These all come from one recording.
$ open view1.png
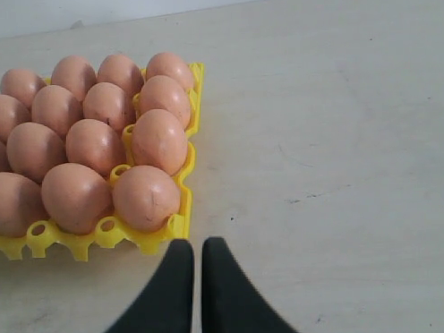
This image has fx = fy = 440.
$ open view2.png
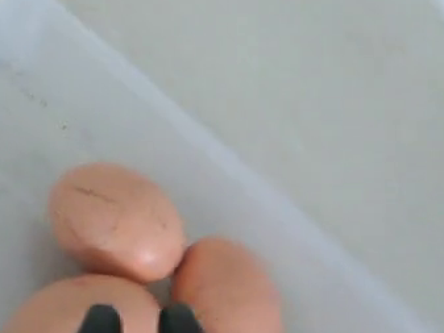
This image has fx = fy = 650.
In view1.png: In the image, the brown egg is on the left.
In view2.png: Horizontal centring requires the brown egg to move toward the right.
